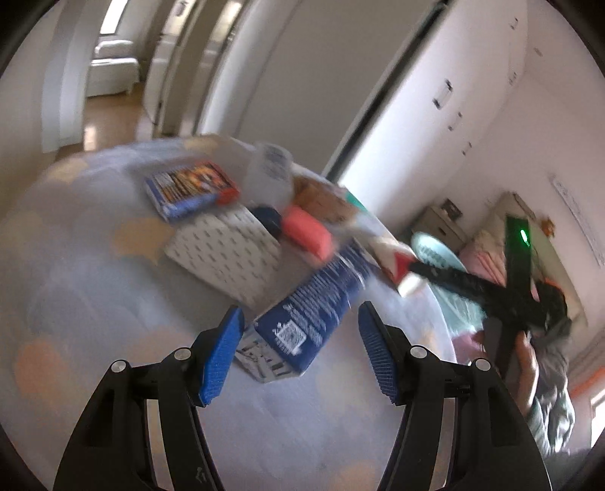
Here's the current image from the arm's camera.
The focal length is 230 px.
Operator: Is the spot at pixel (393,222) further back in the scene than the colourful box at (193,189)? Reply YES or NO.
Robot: YES
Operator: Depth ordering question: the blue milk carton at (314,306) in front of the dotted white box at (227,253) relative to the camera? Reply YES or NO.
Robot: YES
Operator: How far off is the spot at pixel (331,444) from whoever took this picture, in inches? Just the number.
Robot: 5.0
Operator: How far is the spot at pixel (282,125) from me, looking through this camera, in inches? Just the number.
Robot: 30.2
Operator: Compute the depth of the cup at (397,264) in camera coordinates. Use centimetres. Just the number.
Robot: 27.2
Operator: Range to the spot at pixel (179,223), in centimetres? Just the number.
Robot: 19.3
